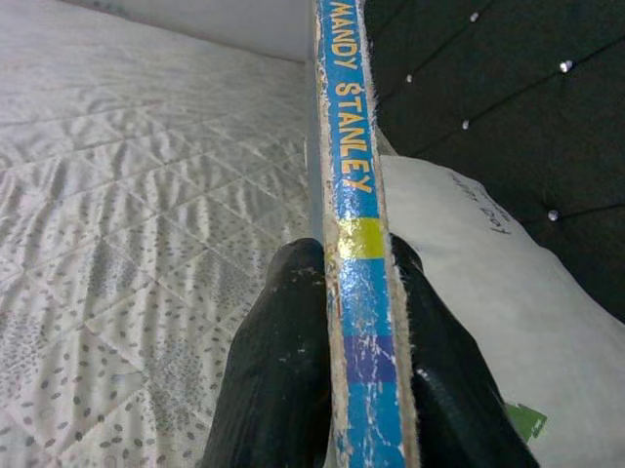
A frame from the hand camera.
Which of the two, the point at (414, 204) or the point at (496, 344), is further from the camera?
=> That's the point at (414, 204).
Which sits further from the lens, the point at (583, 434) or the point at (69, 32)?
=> The farther one is the point at (69, 32).
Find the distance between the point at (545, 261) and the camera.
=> The depth is 20.2 inches.
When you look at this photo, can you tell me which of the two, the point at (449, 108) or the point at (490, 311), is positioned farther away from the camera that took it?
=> The point at (449, 108) is deeper.
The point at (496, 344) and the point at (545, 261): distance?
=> It comes to 6.7 inches.
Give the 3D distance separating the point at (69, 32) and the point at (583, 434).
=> approx 46.7 inches
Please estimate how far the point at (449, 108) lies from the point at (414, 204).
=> Straight line: 15.6 inches.
